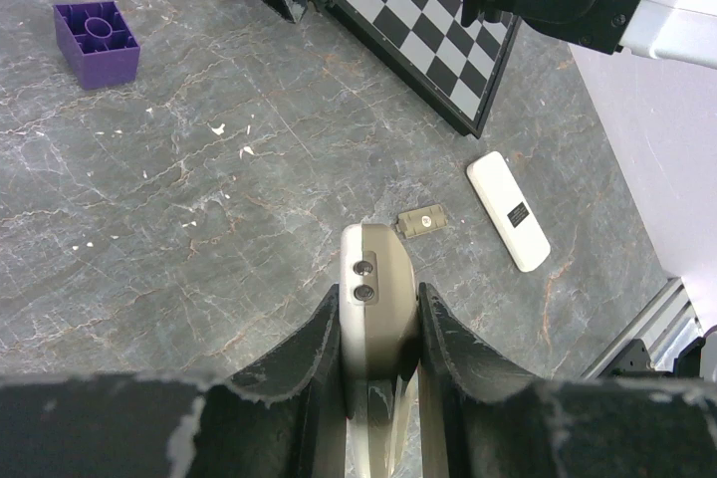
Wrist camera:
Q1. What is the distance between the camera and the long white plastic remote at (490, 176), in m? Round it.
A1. about 0.46 m

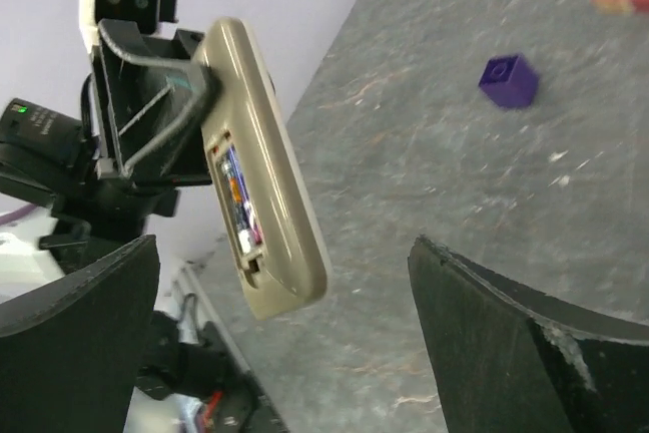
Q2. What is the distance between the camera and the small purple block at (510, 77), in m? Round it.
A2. about 0.37 m

